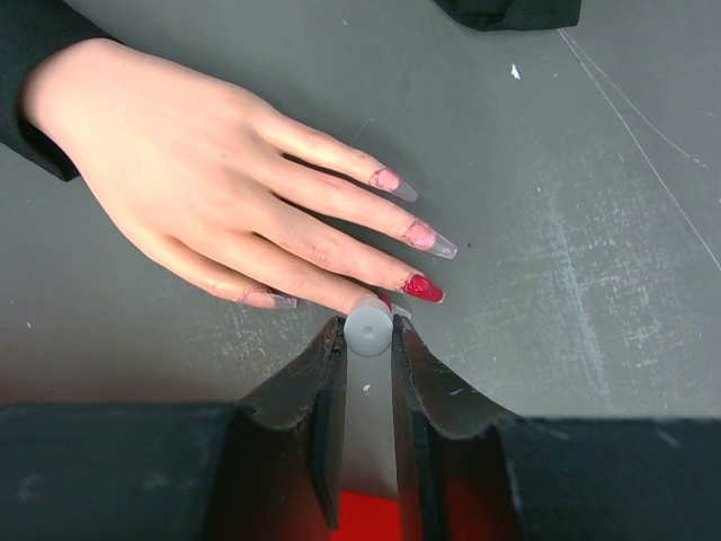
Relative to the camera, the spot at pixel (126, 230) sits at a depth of 19 cm.
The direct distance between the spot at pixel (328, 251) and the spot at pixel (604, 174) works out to 13 cm.
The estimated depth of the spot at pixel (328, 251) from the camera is 18 cm.
